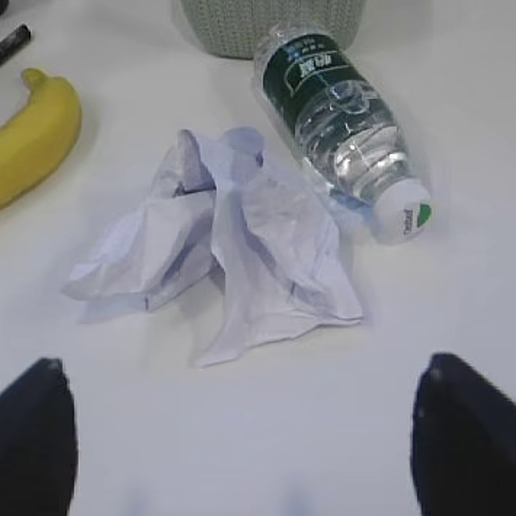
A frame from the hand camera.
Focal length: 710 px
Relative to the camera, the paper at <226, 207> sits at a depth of 14.6 in.
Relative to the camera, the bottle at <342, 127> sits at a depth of 16.8 in.
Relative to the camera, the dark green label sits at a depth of 17.9 in.
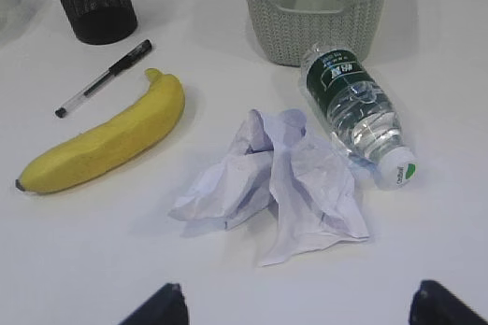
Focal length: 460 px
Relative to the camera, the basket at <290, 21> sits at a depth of 18.8 in.
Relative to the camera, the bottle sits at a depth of 16.3 in.
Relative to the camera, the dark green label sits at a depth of 17.3 in.
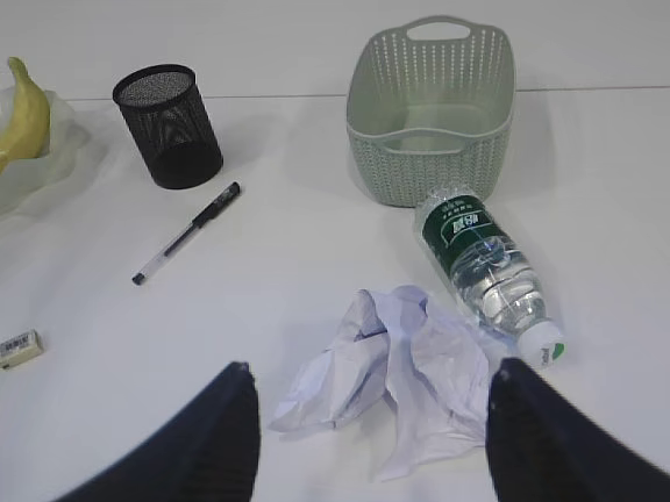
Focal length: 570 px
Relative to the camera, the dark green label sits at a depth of 18.0 in.
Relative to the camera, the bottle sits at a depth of 16.7 in.
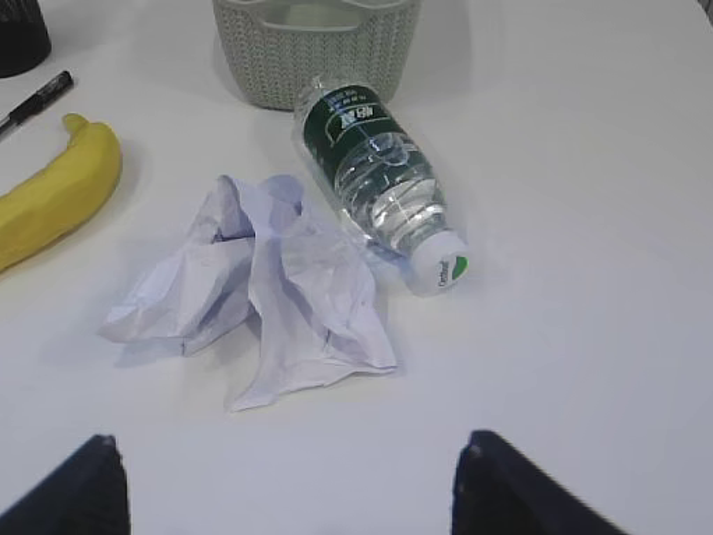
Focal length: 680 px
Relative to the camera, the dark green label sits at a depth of 17.2 in.
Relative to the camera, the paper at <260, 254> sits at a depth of 14.1 in.
